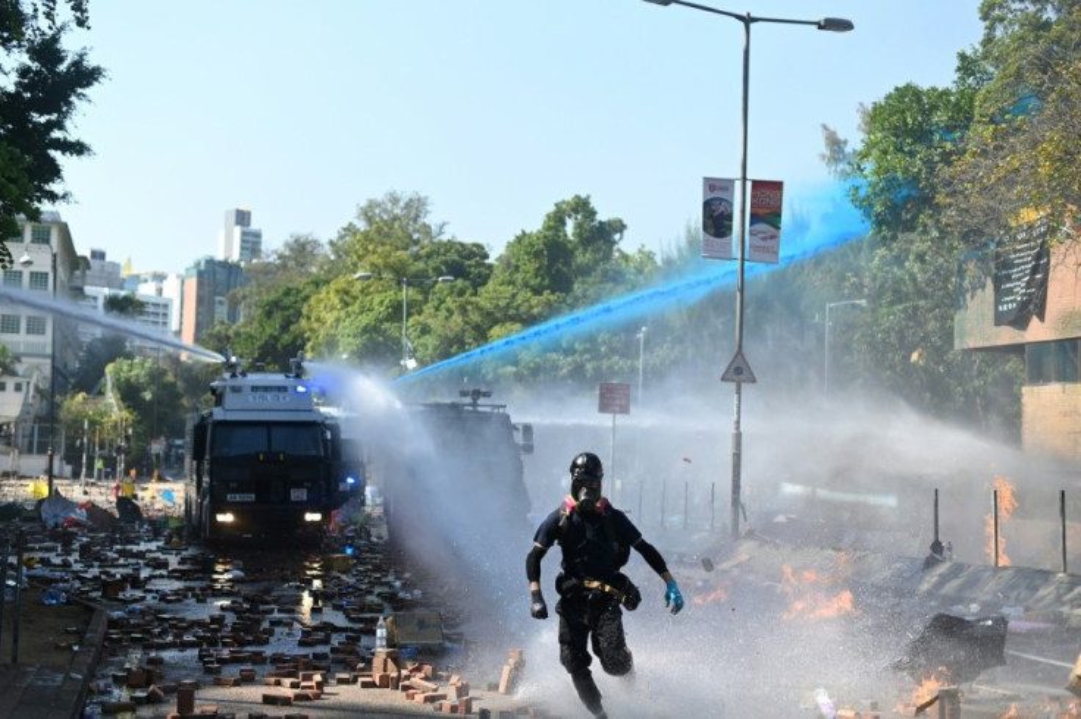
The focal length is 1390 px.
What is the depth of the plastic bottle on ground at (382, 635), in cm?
1319.5
